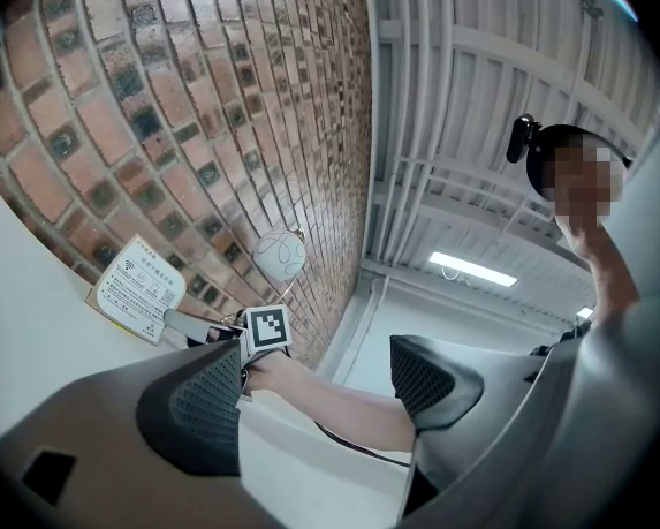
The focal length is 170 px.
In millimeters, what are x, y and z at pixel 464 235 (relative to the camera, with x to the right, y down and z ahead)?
(1943, -379, 2153)

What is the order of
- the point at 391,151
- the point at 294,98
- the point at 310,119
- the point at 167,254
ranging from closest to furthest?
the point at 167,254, the point at 294,98, the point at 310,119, the point at 391,151

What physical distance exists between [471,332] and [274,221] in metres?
3.789

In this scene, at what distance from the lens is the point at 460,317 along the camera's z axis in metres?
2.828

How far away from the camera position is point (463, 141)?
1.281 m

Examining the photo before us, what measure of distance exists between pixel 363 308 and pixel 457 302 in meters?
1.729

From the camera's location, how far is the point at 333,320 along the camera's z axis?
2287 millimetres

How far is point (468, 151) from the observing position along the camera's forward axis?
1.335 metres

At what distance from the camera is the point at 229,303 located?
0.465 metres

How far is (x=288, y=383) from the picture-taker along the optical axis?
0.235m

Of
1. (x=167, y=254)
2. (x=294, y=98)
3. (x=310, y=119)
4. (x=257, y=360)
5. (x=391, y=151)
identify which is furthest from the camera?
(x=391, y=151)

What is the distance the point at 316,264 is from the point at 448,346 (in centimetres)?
94.6

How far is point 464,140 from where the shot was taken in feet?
4.152

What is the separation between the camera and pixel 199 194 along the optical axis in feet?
0.913

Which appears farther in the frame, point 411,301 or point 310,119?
point 411,301

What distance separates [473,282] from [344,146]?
3213mm

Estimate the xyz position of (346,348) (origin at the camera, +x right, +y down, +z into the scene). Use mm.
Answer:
(289, 1467, 2896)

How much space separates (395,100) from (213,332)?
217.7 centimetres

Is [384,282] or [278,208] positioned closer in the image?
[278,208]

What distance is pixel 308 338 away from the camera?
4.669ft

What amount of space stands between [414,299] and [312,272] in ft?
9.035

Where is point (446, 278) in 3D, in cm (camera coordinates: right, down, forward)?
(205.4, 27.0, 279.4)

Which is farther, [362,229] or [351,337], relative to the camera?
[351,337]
